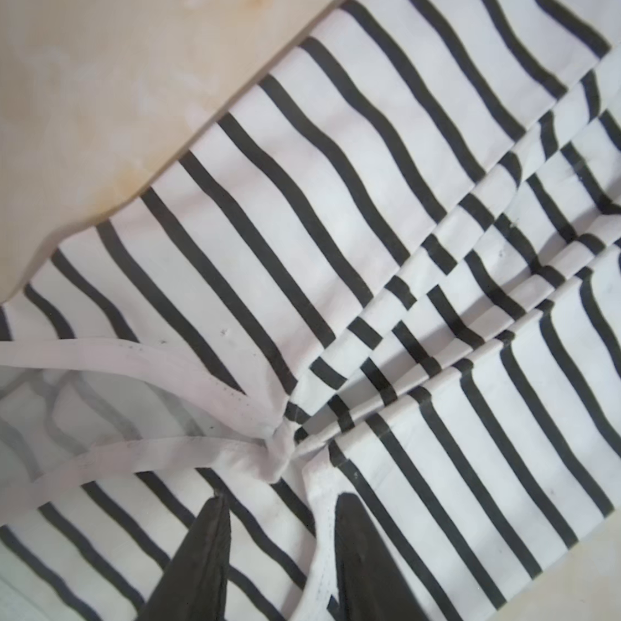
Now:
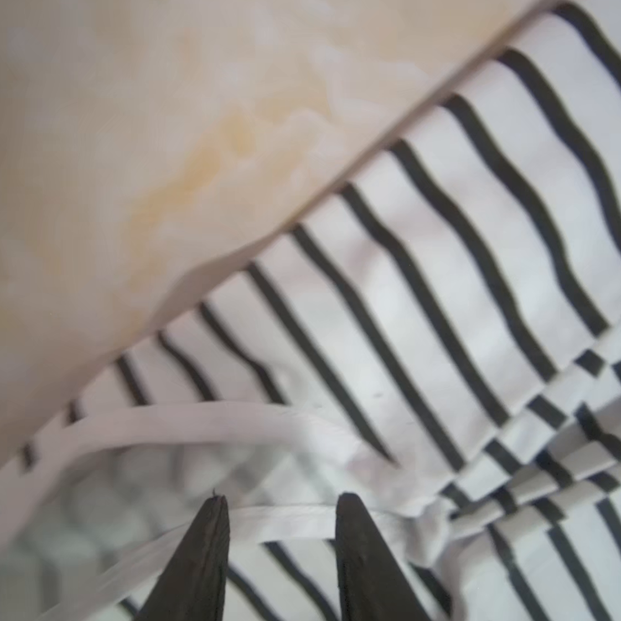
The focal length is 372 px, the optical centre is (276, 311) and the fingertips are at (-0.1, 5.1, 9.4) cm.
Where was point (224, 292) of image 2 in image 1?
[77, 244]
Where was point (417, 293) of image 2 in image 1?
[248, 236]
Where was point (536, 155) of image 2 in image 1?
[333, 115]
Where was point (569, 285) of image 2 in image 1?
[374, 221]
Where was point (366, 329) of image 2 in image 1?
[206, 272]
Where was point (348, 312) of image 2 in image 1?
[190, 258]
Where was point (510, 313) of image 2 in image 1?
[328, 247]
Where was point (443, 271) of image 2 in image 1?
[268, 215]
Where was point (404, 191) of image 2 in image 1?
[231, 152]
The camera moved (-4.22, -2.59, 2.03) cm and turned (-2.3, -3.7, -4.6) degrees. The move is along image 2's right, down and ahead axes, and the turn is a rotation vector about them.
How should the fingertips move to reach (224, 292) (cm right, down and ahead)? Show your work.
Same point in image 1: (77, 244)
Lens distortion: small
Corrected for the turn = (77, 244) rotated by (2.3, 3.7, 4.6) degrees = (112, 216)
Shift in x = 112 - 224 = -112 px
Pixels from centre = 112 - 276 = -164 px
Depth = (focal length * move right - pixels from centre * move ahead) / shift = (372 * (-4.22) - (-164) * 2.03) / (-112) = (-1569.84 - (-332.92)) / (-112) = -1236.92 / (-112) = 11.0 cm
Right of the camera = (x - centre x) * depth / focal length = (224 - 276) * 11.0 / 372 = -1.5 cm
Down from the camera = (y - centre y) * depth / focal length = (292 - 311) * 11.0 / 372 = -0.6 cm
Offset = (right, down, depth) - fingertips = (-1.5, -0.6, 11.0) - (-0.1, 5.1, 9.4) = (-1.4, -5.7, 1.6) cm
Between the fingers? no
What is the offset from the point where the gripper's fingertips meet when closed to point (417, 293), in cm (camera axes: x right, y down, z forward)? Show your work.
Same point in image 1: (248, 236)
Lens distortion: small
Corrected for the turn = (248, 236) rotated by (2.3, 3.7, 4.6) degrees = (279, 219)
Shift in x = 279 - 417 = -138 px
Pixels from centre = 279 - 276 = 3 px
Depth = (focal length * move right - pixels from centre * move ahead) / shift = (372 * (-4.22) - 3 * 2.03) / (-138) = (-1569.84 - 6.09) / (-138) = -1575.93 / (-138) = 11.4 cm
Right of the camera = (x - centre x) * depth / focal length = (417 - 276) * 11.4 / 372 = 4.3 cm
Down from the camera = (y - centre y) * depth / focal length = (293 - 311) * 11.4 / 372 = -0.6 cm
Offset = (right, down, depth) - fingertips = (4.3, -0.6, 11.4) - (-0.1, 5.1, 9.4) = (4.4, -5.7, 2.0) cm
Between the fingers? no
